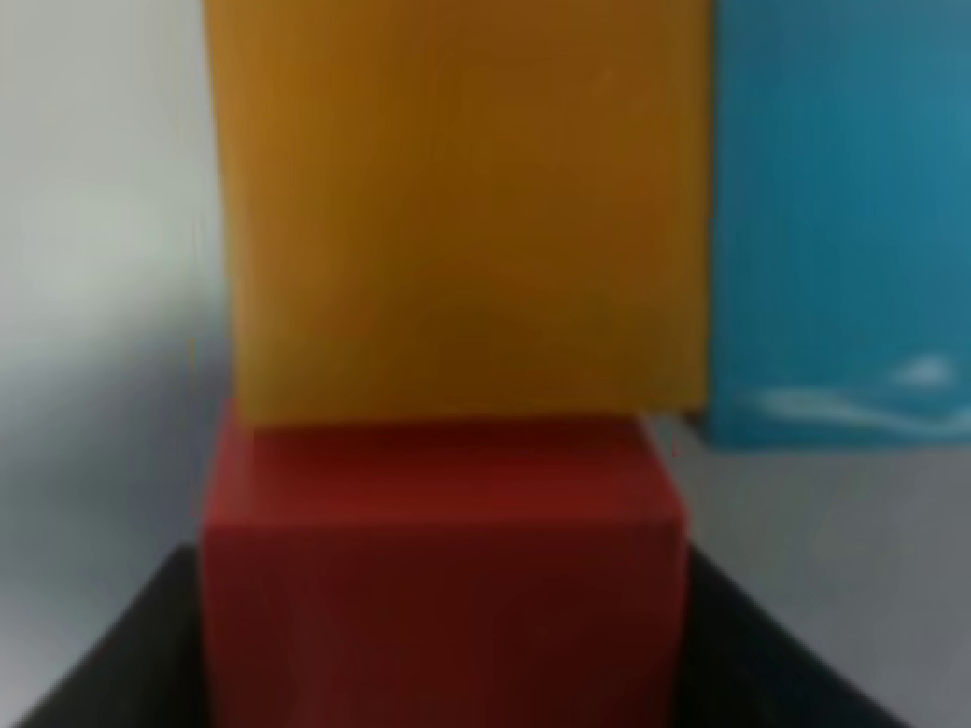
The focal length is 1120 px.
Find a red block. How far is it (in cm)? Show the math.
Location: (447, 577)
Endpoints: (200, 587), (684, 587)
Size in pixels = 684 - 200 = 484 px
Physical size ≈ 4.2 cm
Distance from the camera = focal length · physical size / size in pixels = 1120 · 4.2 / 484 = 9.7 cm
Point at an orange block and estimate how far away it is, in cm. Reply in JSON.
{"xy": [458, 161], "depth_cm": 9.5}
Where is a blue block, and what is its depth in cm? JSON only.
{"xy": [841, 196], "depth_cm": 9.7}
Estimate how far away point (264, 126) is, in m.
0.094
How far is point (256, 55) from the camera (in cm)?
9.3
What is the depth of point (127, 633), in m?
0.098
